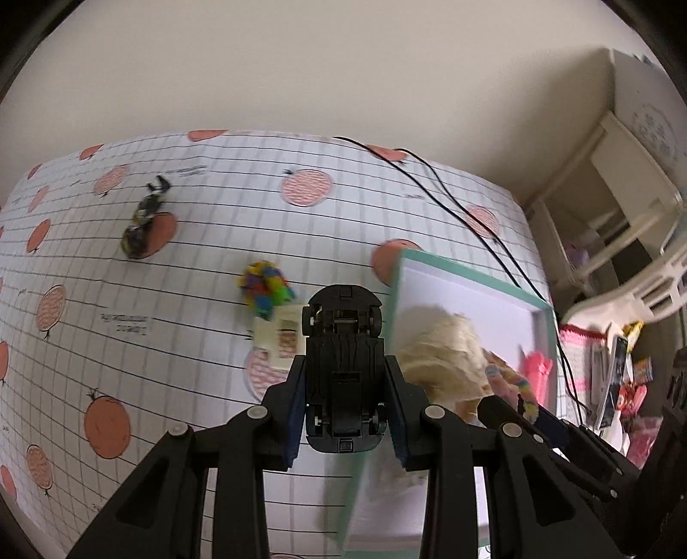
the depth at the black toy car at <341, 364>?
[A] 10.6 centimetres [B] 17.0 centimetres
[A] 10.6 centimetres
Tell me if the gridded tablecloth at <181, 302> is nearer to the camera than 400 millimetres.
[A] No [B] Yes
[B] Yes
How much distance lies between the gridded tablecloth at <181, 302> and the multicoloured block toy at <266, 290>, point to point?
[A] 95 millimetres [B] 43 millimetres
[A] 95 millimetres
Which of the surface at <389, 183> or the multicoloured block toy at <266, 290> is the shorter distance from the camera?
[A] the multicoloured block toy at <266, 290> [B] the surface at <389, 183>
[A] the multicoloured block toy at <266, 290>
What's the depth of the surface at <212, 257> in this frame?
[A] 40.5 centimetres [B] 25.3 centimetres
[B] 25.3 centimetres
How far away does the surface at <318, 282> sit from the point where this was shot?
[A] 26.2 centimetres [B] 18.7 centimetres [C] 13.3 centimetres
[A] 26.2 centimetres
